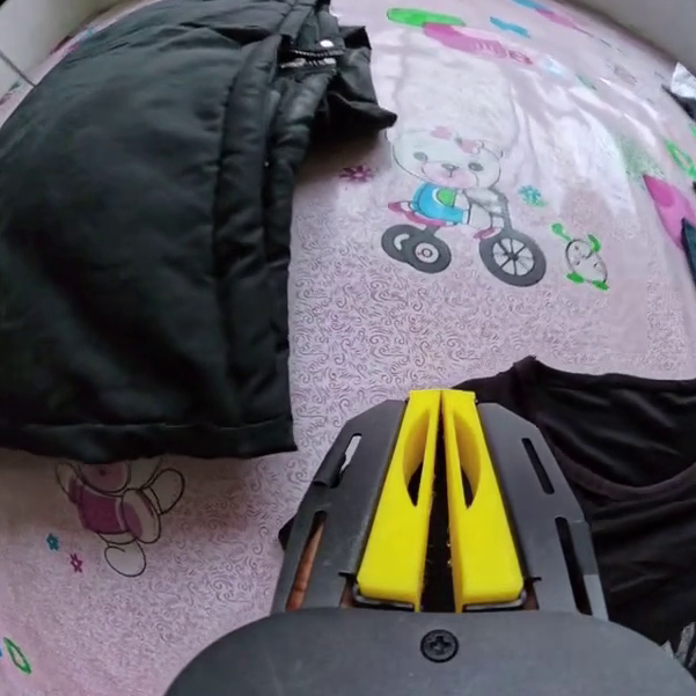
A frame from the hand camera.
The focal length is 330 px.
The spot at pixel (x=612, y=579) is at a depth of 16 centimeters.
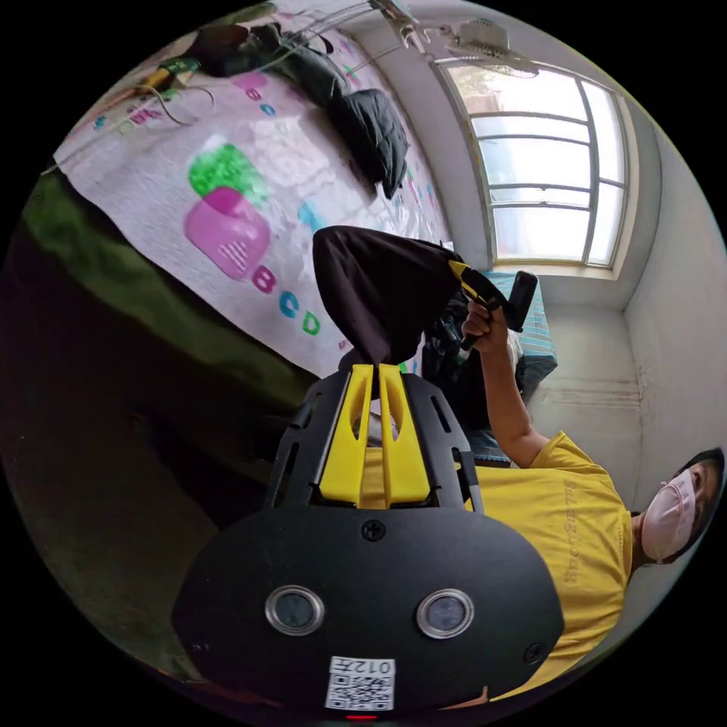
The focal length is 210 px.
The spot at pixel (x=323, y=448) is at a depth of 7 centimeters.
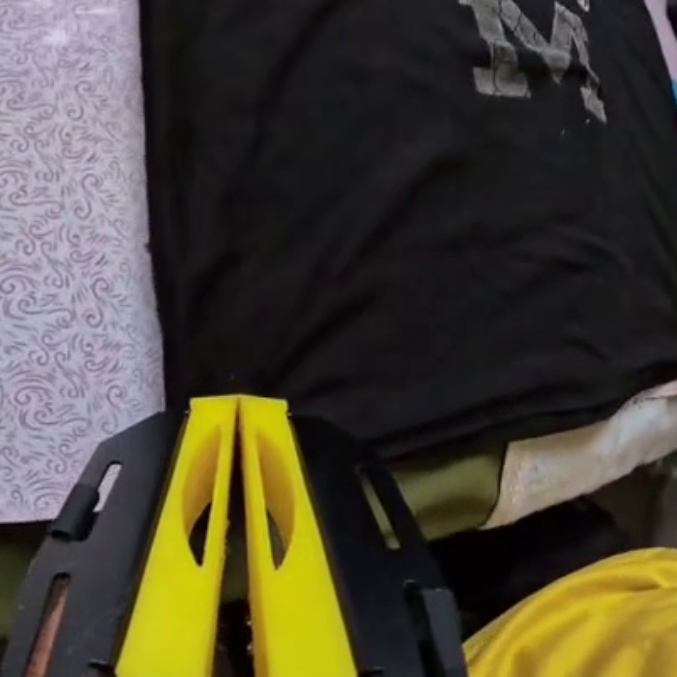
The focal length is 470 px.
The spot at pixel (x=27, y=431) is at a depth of 17 centimeters.
